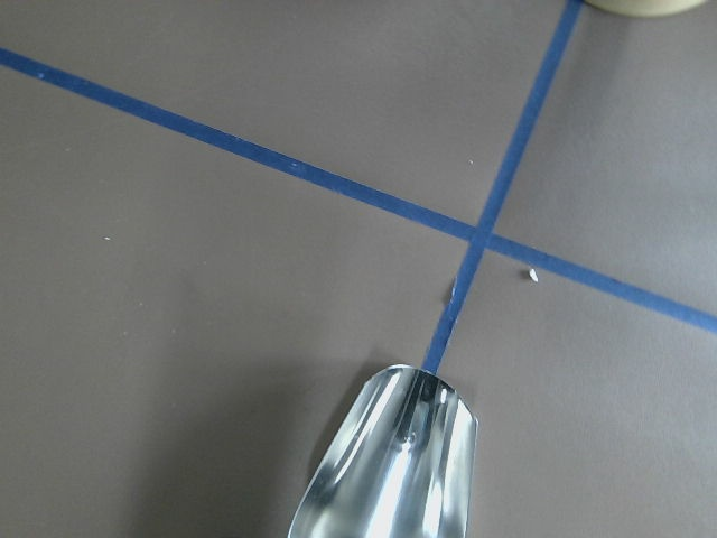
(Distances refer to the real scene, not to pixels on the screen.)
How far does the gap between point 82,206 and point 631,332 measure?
34.6 cm

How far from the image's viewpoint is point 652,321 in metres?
0.319

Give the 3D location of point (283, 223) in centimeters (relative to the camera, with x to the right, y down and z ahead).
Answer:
(-4.7, -2.7, 31.7)

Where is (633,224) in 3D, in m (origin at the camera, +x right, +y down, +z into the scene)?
(0.168, -0.026, 0.317)

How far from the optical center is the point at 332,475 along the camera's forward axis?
0.292 meters

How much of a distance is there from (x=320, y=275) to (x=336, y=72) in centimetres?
12.4

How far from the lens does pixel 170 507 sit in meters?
0.321

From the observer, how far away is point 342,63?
315 mm

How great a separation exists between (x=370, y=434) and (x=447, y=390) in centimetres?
5.3

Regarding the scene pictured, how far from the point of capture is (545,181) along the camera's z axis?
0.317 meters

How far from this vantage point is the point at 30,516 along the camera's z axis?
32.1 cm

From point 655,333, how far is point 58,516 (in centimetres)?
38.7

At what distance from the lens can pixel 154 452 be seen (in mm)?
320

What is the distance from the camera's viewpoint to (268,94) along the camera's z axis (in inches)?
12.43

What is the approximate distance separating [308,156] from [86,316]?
16.8 centimetres

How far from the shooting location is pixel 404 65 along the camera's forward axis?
1.034 ft

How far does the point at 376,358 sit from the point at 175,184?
0.535 ft

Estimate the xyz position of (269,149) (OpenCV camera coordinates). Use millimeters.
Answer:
(-55, -72, 316)
